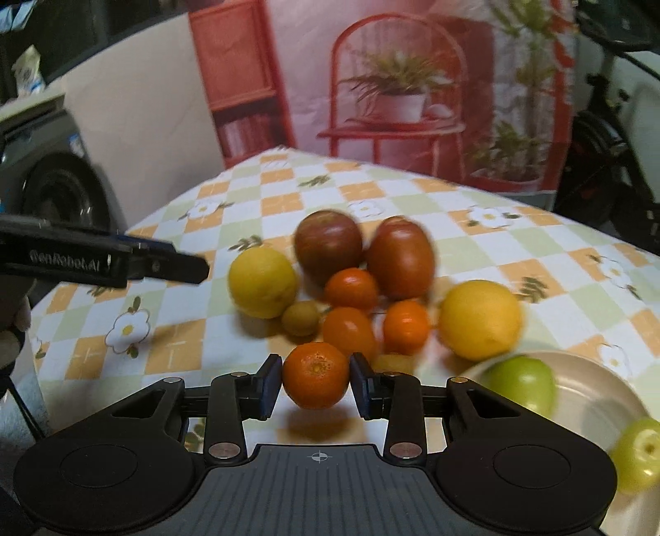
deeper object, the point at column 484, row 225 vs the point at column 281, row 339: the point at column 484, row 225
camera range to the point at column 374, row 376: 107 millimeters
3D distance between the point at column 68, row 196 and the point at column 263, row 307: 1238 millimeters
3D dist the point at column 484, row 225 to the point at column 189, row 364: 340 millimeters
